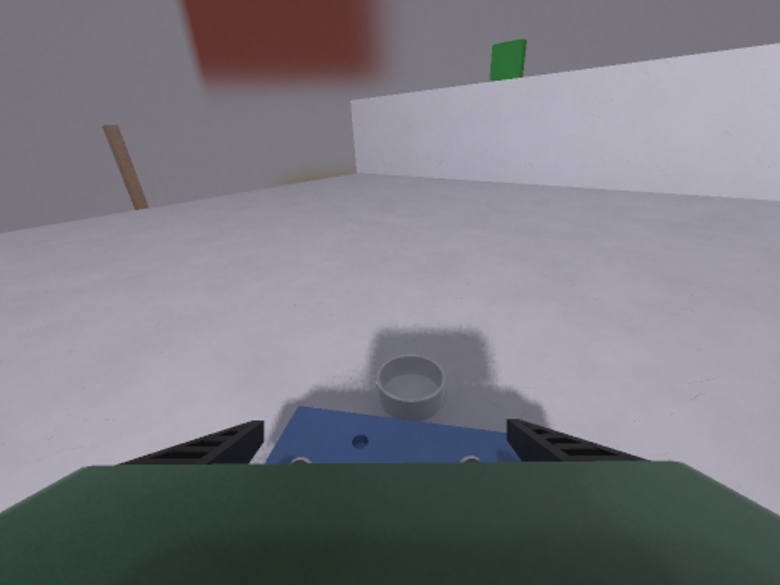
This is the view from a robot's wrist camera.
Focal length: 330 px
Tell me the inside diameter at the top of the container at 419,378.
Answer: 0.036 meters
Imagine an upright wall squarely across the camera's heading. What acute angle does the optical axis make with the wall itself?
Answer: 63 deg
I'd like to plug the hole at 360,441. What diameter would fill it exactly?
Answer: 0.007 meters
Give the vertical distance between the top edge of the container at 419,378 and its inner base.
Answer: 0.013 meters
